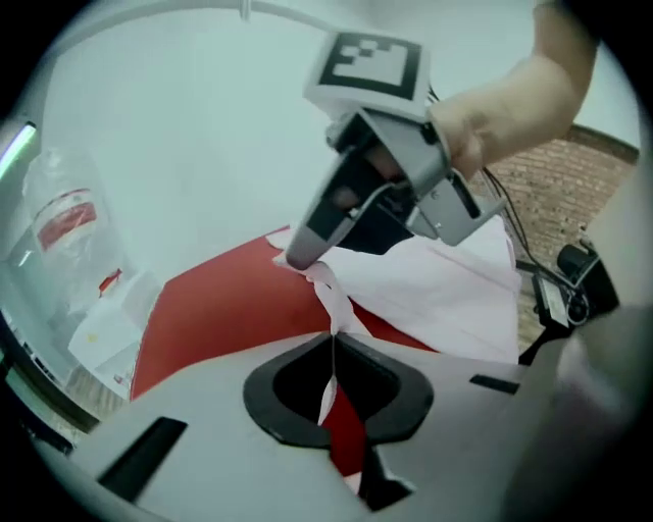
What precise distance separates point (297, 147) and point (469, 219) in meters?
0.816

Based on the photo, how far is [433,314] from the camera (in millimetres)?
155

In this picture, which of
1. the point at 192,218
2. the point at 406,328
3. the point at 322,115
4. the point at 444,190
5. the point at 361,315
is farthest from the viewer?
the point at 322,115

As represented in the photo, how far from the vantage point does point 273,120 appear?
0.549m

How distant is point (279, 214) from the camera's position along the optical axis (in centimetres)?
69.8

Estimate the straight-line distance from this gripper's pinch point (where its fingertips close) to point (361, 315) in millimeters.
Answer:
82

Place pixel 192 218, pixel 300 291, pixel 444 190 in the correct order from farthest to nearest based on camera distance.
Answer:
pixel 192 218 > pixel 300 291 > pixel 444 190

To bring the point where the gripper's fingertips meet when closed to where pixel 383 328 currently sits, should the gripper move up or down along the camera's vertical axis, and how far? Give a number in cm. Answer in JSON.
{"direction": "down", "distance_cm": 2.7}

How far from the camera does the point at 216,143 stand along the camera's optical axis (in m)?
0.439

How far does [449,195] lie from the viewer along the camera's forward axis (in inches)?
3.92

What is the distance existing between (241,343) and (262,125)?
2.650 feet

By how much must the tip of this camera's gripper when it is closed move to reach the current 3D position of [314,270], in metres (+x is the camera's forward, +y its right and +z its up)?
(0.025, -0.022, 0.042)

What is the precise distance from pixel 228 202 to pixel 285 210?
0.861 ft

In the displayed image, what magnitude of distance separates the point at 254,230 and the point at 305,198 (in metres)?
0.312

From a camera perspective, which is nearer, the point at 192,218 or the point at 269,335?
the point at 269,335

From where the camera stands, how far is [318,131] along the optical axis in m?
0.709

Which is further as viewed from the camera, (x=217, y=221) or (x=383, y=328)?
(x=217, y=221)

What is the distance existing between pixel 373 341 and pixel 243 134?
803mm

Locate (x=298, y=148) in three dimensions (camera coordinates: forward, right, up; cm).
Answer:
(66.9, -16.1, 54.9)

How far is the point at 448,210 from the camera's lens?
0.104 m

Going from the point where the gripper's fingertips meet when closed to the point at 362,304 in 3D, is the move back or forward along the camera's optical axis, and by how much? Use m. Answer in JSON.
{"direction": "forward", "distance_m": 0.085}

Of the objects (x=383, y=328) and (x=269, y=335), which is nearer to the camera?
(x=383, y=328)

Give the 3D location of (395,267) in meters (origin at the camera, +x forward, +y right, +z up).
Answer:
(0.258, 0.113, -0.018)

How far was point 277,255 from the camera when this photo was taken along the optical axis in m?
0.420

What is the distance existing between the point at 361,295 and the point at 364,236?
0.325 ft

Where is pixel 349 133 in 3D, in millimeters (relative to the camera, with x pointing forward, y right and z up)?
(90, 13, 87)

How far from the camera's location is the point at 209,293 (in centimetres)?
31.0
